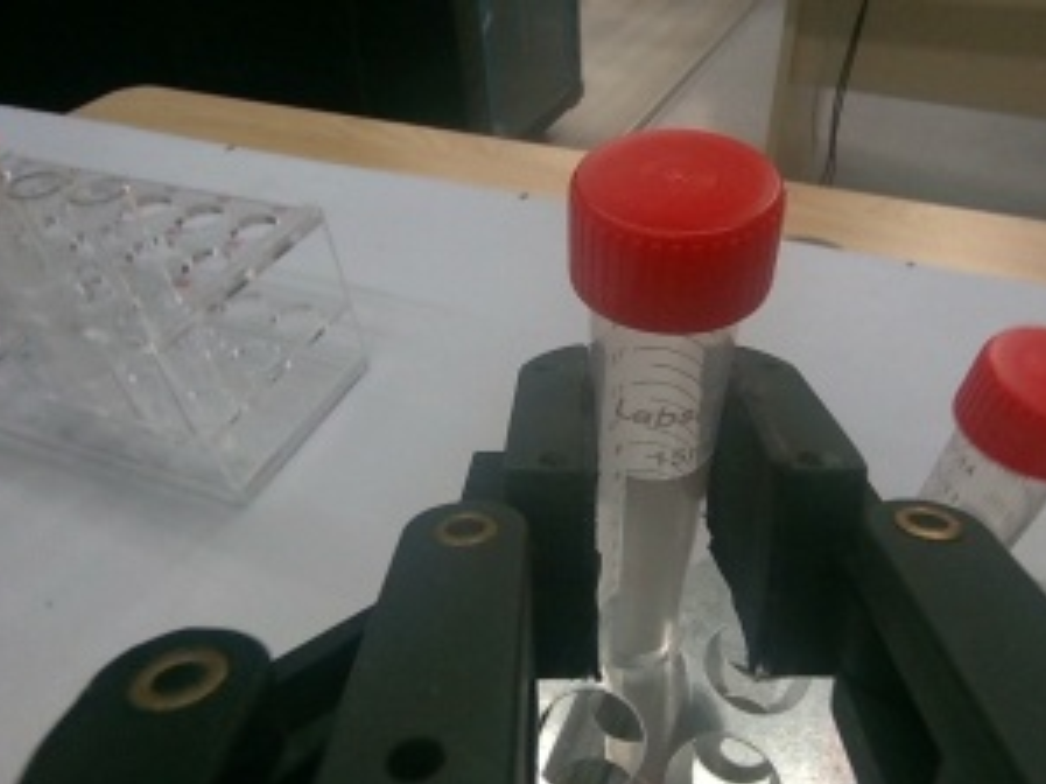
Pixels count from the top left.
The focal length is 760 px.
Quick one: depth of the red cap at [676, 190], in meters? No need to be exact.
The red cap at [676, 190] sits about 0.07 meters away.
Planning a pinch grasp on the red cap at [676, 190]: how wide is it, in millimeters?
Around 19 millimeters, I'd say.
